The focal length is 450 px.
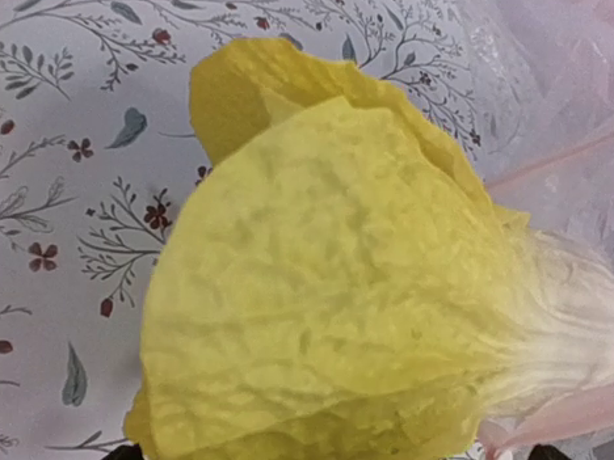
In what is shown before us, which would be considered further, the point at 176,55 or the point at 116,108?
the point at 176,55

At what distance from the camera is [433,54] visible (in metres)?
0.403

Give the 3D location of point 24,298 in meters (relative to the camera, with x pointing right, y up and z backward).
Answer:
(-0.119, -0.027, -0.161)

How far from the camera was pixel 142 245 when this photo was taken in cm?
19.9

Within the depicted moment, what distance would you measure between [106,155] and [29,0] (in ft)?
0.351

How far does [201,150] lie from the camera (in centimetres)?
23.1

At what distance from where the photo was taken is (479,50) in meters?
0.472

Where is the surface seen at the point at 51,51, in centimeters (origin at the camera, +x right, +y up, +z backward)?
(-13.3, 9.3, -19.5)

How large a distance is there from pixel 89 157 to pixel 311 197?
5.87 inches

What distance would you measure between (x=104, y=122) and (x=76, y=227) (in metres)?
0.056

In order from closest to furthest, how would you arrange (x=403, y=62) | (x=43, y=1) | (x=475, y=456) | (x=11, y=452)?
(x=11, y=452)
(x=43, y=1)
(x=475, y=456)
(x=403, y=62)

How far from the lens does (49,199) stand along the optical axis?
179 millimetres

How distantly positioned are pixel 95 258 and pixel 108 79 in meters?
0.095

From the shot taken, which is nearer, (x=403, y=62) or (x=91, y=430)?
(x=91, y=430)

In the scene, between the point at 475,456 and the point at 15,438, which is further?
the point at 475,456

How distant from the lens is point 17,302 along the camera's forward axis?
159 millimetres

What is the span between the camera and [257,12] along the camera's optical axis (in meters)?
0.285

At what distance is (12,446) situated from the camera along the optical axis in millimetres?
139

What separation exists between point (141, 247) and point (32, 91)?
97 millimetres

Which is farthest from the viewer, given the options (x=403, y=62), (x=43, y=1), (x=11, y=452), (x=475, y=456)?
(x=403, y=62)

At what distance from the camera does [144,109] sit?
0.218 m

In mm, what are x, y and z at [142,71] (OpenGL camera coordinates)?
(-90, 86, -223)

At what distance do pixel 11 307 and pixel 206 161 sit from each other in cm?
12.2
